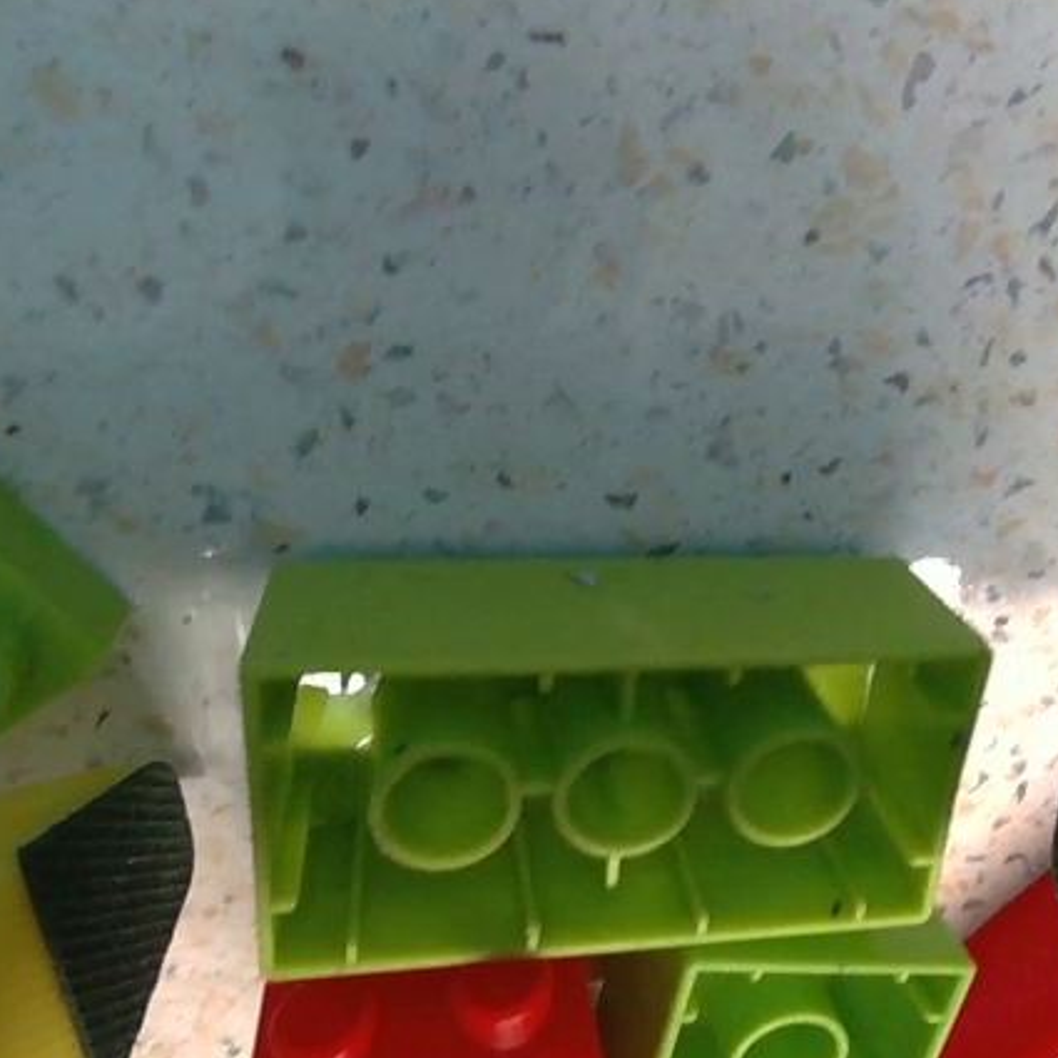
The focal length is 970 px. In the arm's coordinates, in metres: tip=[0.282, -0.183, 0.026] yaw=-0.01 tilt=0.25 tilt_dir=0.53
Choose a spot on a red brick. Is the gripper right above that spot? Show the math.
Red brick: at (424, 1016)
Spot straight below the gripper: (622, 820)
Error right in the picture: about -0.020 m
Error up in the picture: about -0.013 m
Picture right, in the arm's axes = (cos(yaw), sin(yaw)) = (cos(-0.01), sin(-0.01)) = (1.000, -0.010)
Picture up, in the arm's axes = (-sin(yaw), cos(yaw)) = (0.010, 1.000)
Move = error right * picture right + error up * picture up = -0.020 * (1.000, -0.010) + (-0.013) * (0.010, 1.000) = (-0.020, -0.013) m
Target = tip + move = (0.282, -0.183) + (-0.020, -0.013) = (0.262, -0.196) m
Distance to move = sqrt((-0.020)^2 + (-0.013)^2) = 0.024 m
Lined up (within 0.02 m)? 0.024 >= 0.02, so no
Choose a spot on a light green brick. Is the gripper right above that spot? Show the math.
Light green brick: at (611, 767)
Spot straight below the gripper: (622, 820)
Error right in the picture: about -0.001 m
Error up in the picture: about 0.007 m
Picture right, in the arm's axes = (cos(yaw), sin(yaw)) = (cos(-0.01), sin(-0.01)) = (1.000, -0.010)
Picture up, in the arm's axes = (-sin(yaw), cos(yaw)) = (0.010, 1.000)
Move = error right * picture right + error up * picture up = -0.001 * (1.000, -0.010) + 0.007 * (0.010, 1.000) = (-0.001, 0.007) m
Target = tip + move = (0.282, -0.183) + (-0.001, 0.007) = (0.281, -0.176) m
Distance to move = sqrt((-0.001)^2 + 0.007^2) = 0.007 m
Lined up (within 0.02 m)? 0.007 < 0.02, so yes
